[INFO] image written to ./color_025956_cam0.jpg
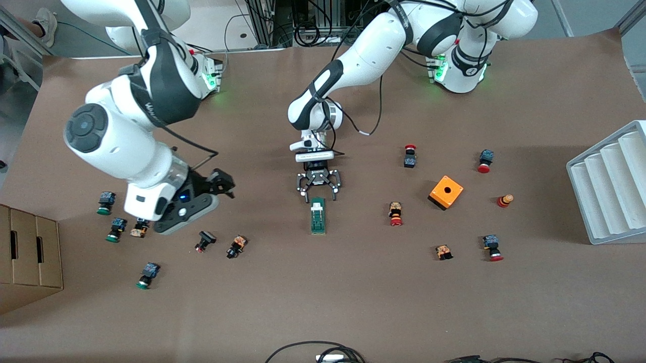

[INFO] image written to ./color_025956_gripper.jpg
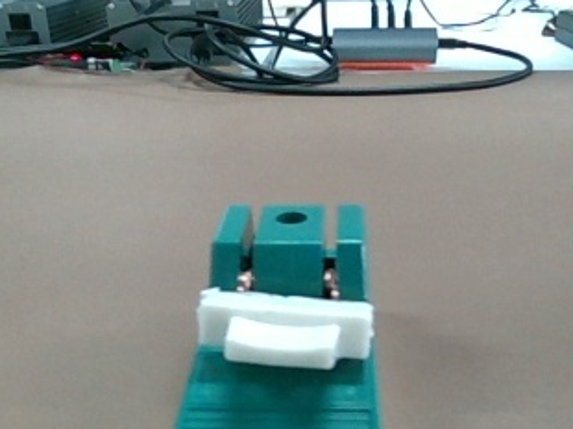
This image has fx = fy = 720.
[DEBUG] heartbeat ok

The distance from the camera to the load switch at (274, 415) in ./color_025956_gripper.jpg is 6 inches.
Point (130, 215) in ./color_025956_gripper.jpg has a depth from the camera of 13 inches.
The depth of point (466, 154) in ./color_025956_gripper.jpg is 16 inches.
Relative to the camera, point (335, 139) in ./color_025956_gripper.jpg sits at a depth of 17 inches.
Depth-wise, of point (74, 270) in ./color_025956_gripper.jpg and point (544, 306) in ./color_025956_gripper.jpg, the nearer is point (544, 306) in ./color_025956_gripper.jpg.
